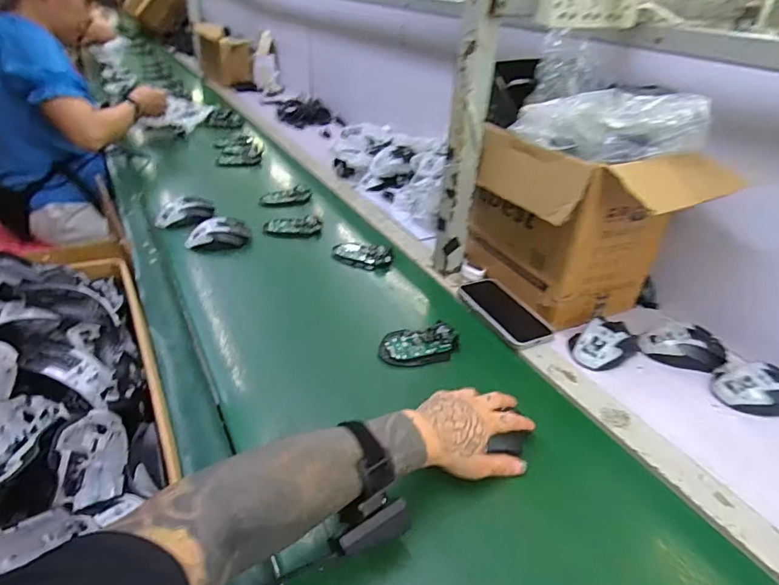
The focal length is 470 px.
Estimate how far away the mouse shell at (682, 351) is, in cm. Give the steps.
Edge pixels: (637, 339), (726, 353)
Real size ≈ 13.1 cm
Apparent size = √((726 − 637)² + (353 − 339)²) = 90 px
Distance from the camera = focal length × real size ÷ apparent size = 470 × 13.1 ÷ 90 = 68.4 cm
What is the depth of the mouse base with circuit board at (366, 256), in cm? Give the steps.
Edge pixels: (331, 253), (393, 260)
Real size ≈ 11.4 cm
Apparent size = √((393 − 331)² + (260 − 253)²) = 62 px
Distance from the camera = focal length × real size ÷ apparent size = 470 × 11.4 ÷ 62 = 86.4 cm
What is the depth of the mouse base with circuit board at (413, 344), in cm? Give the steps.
Edge pixels: (377, 355), (458, 337)
Real size ≈ 11.9 cm
Apparent size = √((458 − 377)² + (355 − 337)²) = 83 px
Distance from the camera = focal length × real size ÷ apparent size = 470 × 11.9 ÷ 83 = 67.4 cm
